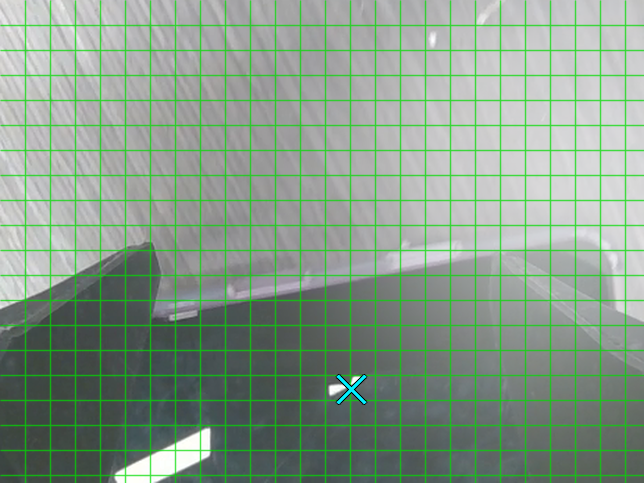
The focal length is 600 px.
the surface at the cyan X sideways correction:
right 0.8 centimetres
